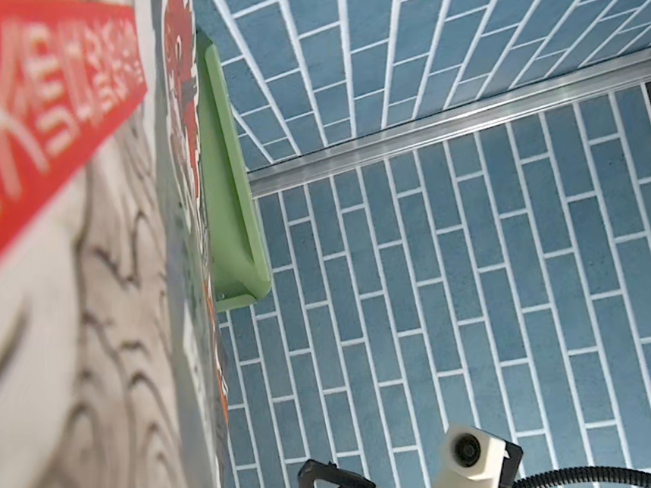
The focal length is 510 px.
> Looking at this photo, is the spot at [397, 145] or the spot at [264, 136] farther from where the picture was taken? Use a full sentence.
Between the spot at [264, 136] and the spot at [397, 145], the one that lies farther from the camera is the spot at [397, 145].
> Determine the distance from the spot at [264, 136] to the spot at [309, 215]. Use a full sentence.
The vector from the spot at [264, 136] to the spot at [309, 215] has a length of 0.179 meters.
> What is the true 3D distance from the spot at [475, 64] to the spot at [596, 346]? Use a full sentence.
As the crow flies, the spot at [475, 64] to the spot at [596, 346] is 0.395 meters.
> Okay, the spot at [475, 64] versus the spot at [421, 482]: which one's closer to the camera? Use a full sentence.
In the comparison between the spot at [475, 64] and the spot at [421, 482], the closer to the camera is the spot at [475, 64].
